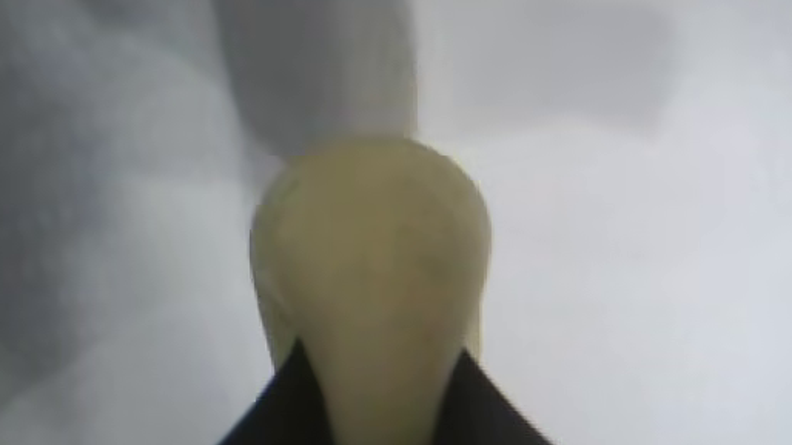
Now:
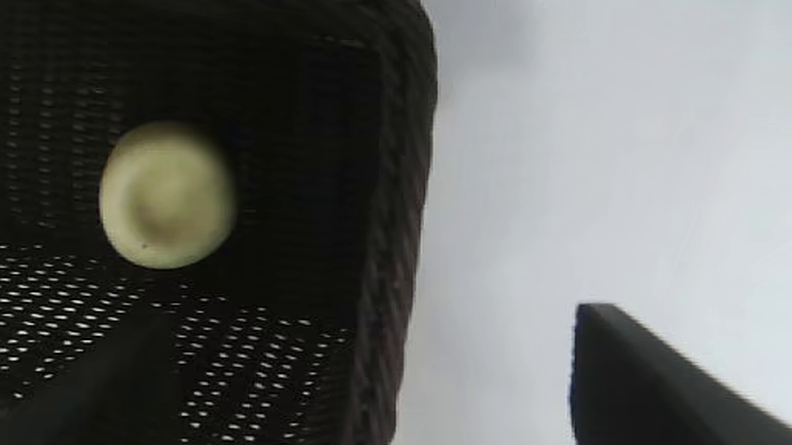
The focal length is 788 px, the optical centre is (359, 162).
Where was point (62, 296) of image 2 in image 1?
out of view
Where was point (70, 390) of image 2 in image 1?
on the gripper
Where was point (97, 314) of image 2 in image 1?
out of view
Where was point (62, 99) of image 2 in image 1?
out of view
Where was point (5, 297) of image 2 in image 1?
out of view
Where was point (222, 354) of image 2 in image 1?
out of view
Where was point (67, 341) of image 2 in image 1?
out of view
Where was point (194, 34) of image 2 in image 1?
out of view
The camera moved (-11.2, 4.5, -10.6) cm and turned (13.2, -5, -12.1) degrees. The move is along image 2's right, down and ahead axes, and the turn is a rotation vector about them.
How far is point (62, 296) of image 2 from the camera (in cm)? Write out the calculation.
Same point in image 1: out of view, so can't triangulate
Depth by eye ~ 34.9 cm
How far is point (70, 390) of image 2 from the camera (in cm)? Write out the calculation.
Same point in image 1: it moves with the camera, so can't triangulate
Depth by eye ~ 9.4 cm
